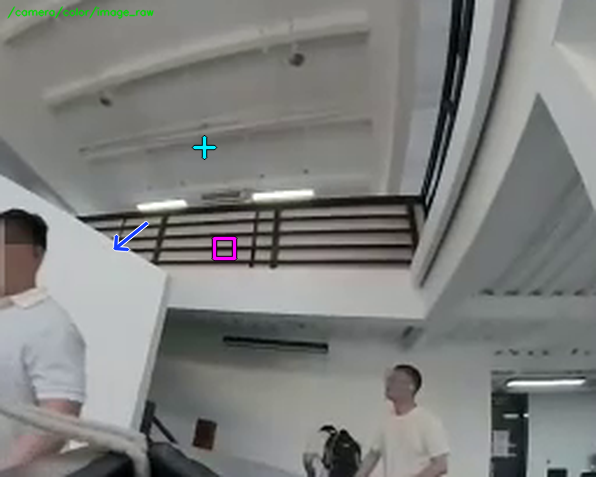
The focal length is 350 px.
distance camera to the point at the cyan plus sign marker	6.7 m
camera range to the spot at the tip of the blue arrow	2.1 m
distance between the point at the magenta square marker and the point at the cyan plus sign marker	3.5 m
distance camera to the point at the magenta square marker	4.0 m
